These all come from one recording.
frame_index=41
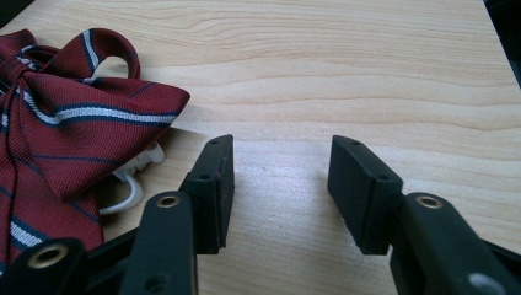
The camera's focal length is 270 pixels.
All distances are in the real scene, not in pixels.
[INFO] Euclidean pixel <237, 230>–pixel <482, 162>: 4.4 in
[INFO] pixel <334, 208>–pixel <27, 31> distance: 7.3 in
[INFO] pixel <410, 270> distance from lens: 2.4 in
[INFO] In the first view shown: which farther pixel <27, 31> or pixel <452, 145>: Pixel <27, 31>
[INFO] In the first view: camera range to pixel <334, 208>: 4.3 in
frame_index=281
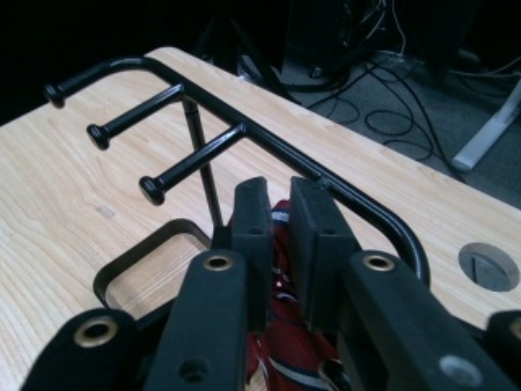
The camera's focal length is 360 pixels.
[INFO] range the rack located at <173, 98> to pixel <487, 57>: 76.6 in
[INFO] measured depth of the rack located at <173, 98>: 6.7 in
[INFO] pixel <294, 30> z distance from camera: 63.5 in
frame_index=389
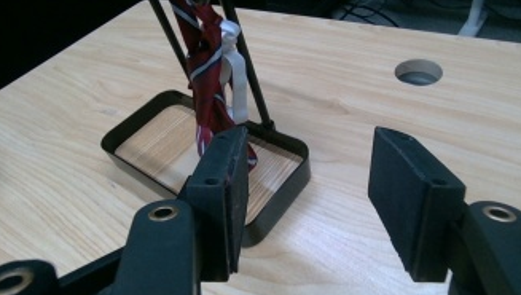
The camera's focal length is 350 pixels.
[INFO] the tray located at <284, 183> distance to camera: 10.4 in
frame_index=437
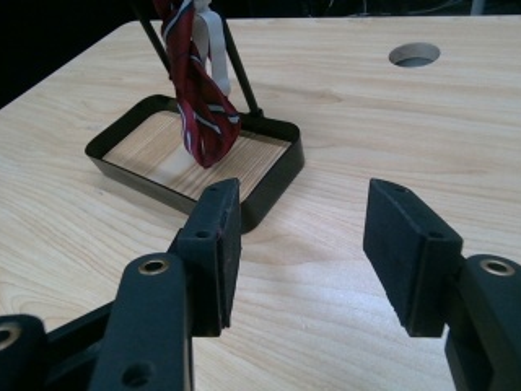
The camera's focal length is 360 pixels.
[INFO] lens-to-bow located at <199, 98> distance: 8.5 in
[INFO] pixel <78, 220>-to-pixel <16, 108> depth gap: 8.5 in
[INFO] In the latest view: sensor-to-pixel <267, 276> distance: 9.1 in
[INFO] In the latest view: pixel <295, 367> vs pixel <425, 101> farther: Pixel <425, 101>
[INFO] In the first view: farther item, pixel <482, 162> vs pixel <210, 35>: Pixel <210, 35>
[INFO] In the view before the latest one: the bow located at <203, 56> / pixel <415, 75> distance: 10.5 in
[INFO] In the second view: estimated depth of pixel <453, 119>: 58.7 in
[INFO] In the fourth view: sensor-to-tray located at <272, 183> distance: 10.1 in
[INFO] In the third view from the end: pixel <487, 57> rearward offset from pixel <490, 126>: 9.9 in
